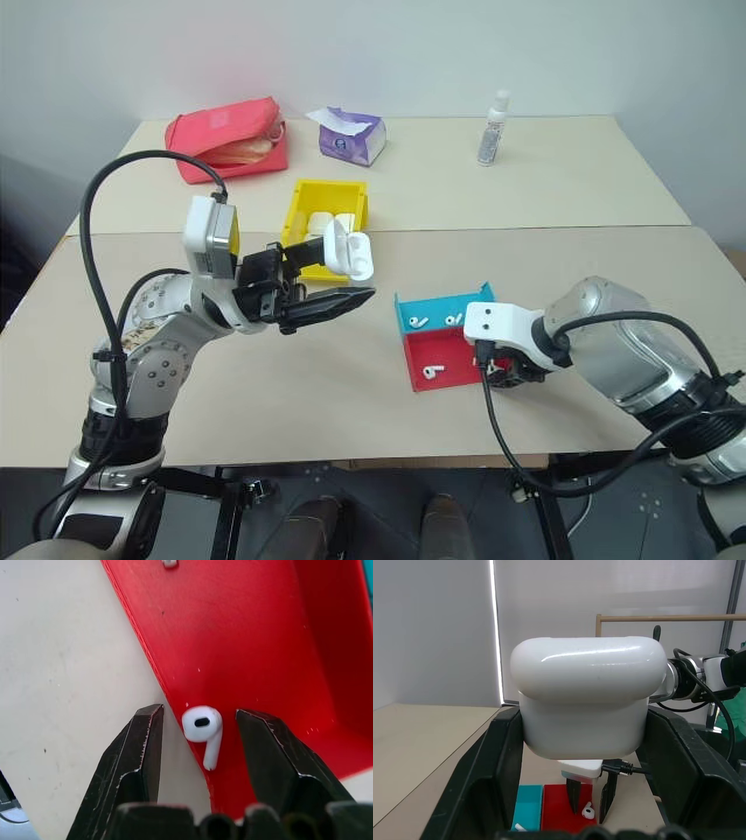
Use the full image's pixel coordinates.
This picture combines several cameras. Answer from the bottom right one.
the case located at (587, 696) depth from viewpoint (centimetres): 8
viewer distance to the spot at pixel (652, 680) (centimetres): 7
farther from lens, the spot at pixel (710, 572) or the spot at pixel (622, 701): spot at pixel (710, 572)
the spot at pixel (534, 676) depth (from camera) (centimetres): 7
